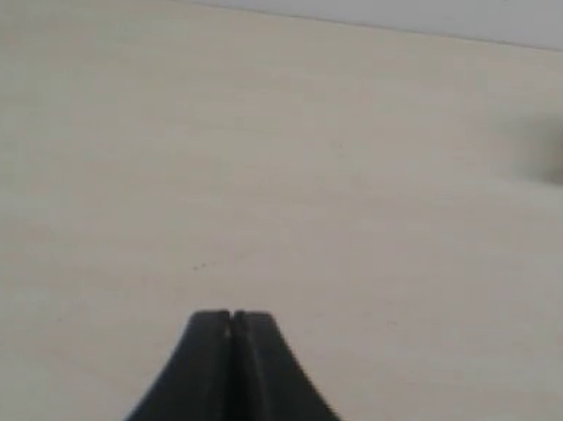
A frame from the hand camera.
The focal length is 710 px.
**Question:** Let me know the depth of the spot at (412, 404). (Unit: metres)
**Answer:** Estimated at 0.310 m.

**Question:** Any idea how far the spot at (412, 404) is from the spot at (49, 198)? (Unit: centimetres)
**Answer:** It's about 21.3 cm.

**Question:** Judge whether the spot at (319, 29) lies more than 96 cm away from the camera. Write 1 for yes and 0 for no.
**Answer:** 0

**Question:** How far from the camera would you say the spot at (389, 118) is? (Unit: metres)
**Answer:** Approximately 0.503 m.

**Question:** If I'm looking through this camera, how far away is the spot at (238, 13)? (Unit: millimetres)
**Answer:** Around 611 mm.

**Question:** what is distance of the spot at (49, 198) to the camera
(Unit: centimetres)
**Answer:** The spot at (49, 198) sits about 38.0 cm away.

